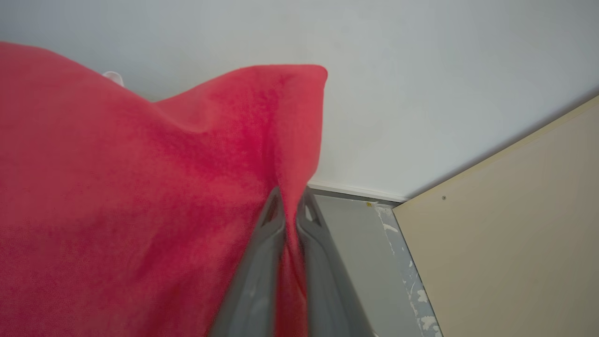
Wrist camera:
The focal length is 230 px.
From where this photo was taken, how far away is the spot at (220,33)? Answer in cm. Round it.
32 centimetres.
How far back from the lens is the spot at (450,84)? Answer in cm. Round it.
43 centimetres from the camera.
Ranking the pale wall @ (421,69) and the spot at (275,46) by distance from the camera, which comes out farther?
The pale wall @ (421,69) is further.
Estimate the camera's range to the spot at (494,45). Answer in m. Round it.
Its depth is about 0.37 metres.
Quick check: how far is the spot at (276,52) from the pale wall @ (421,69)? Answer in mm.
It comes to 256 millimetres.
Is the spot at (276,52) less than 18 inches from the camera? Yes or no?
yes
